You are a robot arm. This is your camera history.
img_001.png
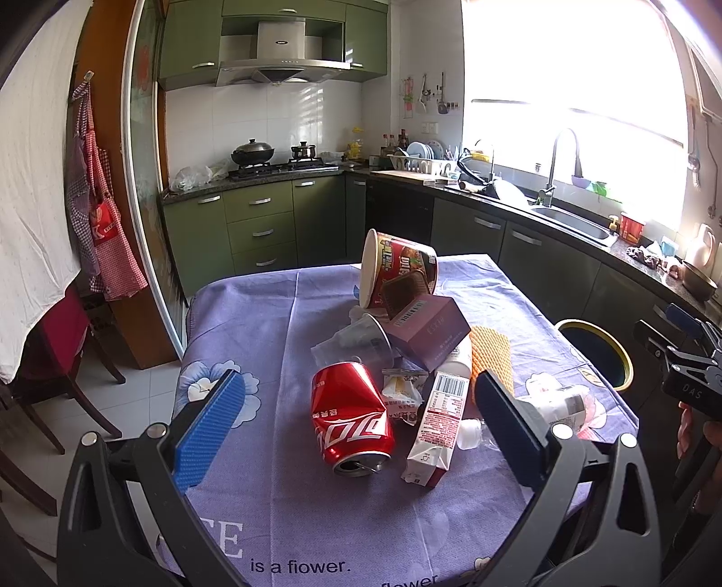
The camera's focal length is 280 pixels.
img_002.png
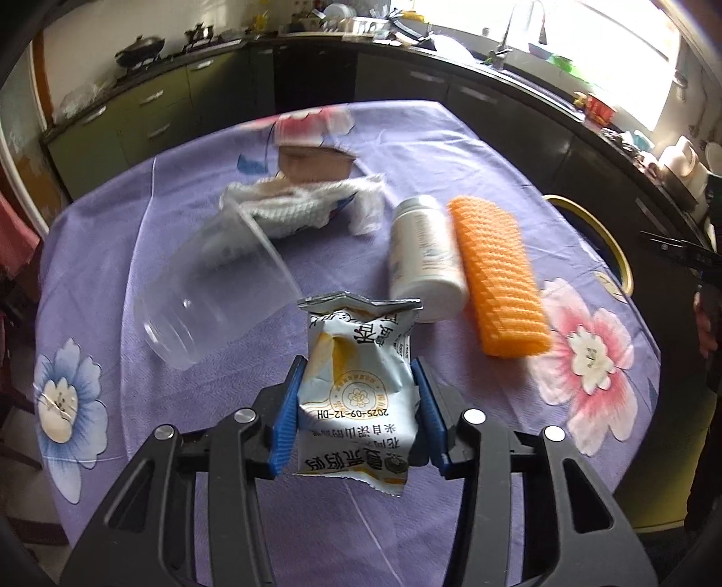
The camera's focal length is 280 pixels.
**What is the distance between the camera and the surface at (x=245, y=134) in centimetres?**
28.6 centimetres

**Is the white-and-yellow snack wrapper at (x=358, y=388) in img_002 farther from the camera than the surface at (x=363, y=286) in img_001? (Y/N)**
N

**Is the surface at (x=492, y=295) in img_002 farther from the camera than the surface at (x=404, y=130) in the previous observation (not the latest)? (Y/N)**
N

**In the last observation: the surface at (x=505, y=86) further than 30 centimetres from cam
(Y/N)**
Y

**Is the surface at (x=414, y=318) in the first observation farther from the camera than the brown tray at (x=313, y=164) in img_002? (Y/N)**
Y

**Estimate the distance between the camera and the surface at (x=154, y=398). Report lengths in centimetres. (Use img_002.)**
13.5 centimetres

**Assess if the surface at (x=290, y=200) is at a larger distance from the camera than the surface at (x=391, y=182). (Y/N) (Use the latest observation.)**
N

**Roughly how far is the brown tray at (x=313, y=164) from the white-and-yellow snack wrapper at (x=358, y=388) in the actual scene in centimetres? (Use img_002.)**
18.9 centimetres

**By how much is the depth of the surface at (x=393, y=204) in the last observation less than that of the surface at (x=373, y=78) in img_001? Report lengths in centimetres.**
162.3 centimetres

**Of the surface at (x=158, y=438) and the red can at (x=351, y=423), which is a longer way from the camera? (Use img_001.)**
the red can at (x=351, y=423)

